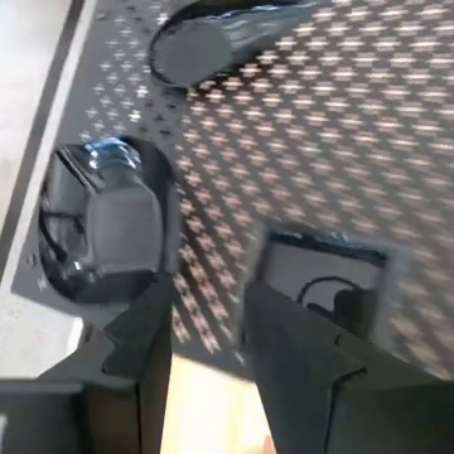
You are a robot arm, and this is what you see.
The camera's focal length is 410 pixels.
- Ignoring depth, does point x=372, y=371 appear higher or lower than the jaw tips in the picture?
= lower
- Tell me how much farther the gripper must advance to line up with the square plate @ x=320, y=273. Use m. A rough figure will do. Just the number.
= 0.06
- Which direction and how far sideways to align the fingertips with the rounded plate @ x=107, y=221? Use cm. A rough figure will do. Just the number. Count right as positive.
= -4
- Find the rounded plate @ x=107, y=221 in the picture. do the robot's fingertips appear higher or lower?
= lower
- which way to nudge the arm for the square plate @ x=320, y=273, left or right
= right
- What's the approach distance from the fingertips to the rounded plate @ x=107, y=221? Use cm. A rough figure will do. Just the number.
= 9
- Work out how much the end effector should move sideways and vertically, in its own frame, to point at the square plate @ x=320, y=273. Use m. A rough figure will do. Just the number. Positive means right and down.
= (0.05, 0.02)
